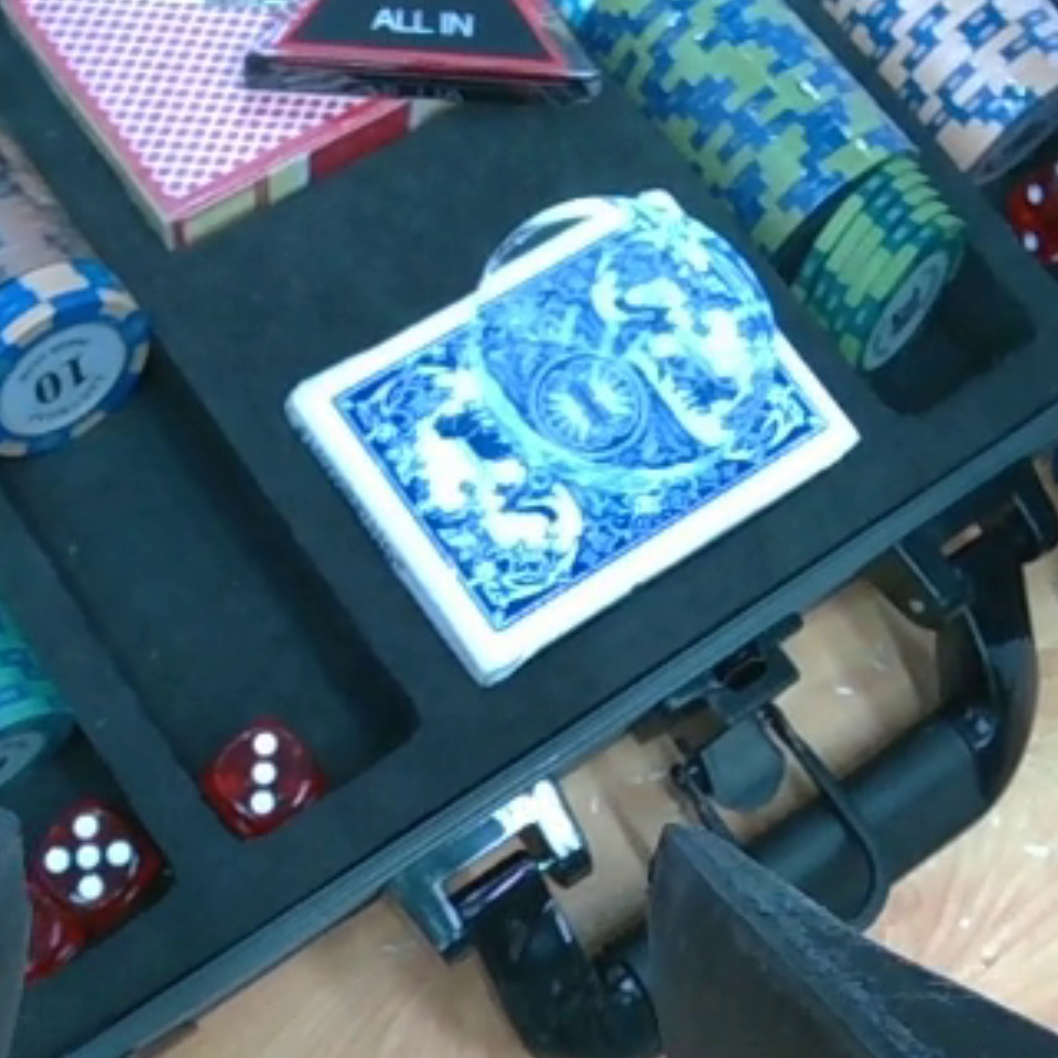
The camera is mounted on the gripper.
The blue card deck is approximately 6.4 centimeters in width.
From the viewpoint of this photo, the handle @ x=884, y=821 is 29.0 centimeters away.
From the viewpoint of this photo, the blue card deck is 26.5 centimeters away.
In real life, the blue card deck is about 9.0 centimeters long.
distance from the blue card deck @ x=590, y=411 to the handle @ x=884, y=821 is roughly 10.4 centimeters
